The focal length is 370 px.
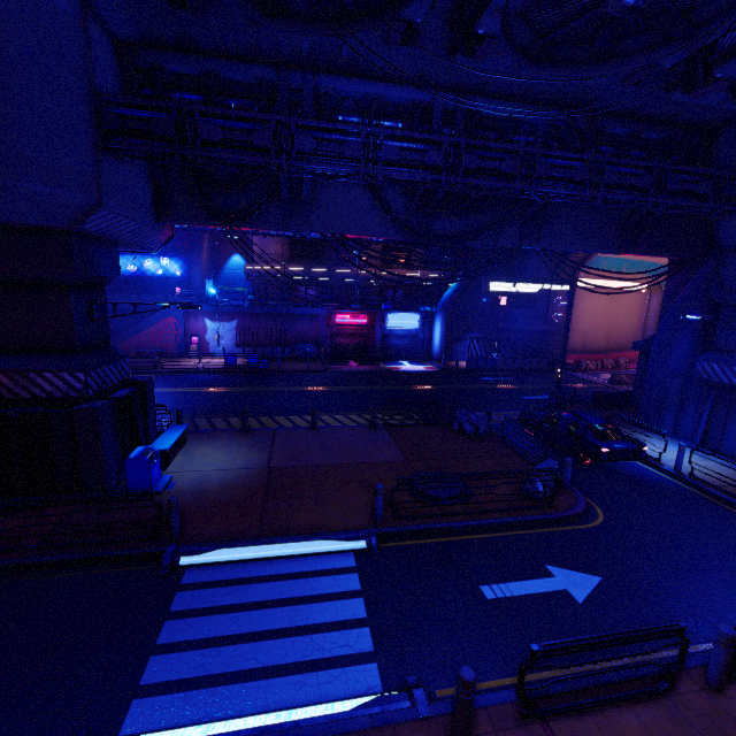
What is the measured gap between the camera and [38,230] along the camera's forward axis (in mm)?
9602

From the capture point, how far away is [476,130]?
43.2 ft

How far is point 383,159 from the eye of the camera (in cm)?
1077

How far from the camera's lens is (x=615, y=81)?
9.25 metres

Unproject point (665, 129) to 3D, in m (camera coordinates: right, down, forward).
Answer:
(11.13, -8.93, 13.77)

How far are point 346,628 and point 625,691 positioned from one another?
4592 mm

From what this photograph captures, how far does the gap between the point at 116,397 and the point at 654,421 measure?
2278 centimetres

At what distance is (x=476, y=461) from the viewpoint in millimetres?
13844

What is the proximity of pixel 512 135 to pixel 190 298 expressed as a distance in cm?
3530

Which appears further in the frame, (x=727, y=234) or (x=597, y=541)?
(x=727, y=234)

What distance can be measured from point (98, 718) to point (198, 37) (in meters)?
14.8

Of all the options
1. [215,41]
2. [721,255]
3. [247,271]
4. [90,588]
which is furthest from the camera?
[247,271]

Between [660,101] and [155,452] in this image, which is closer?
[155,452]

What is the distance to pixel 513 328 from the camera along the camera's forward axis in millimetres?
33375

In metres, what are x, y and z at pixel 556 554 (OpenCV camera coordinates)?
(4.68, 4.65, 9.16)

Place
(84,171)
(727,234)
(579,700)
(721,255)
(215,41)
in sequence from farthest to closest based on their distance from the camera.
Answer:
(721,255) → (727,234) → (215,41) → (84,171) → (579,700)

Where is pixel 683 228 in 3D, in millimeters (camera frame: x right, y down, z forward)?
(14931, -6609, 17406)

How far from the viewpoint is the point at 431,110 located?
41.6ft

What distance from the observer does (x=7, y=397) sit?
1022 centimetres

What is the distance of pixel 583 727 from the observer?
17.3 feet

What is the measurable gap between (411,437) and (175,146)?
12.9 metres

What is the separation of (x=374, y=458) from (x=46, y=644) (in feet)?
31.3

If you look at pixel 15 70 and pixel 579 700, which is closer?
pixel 579 700
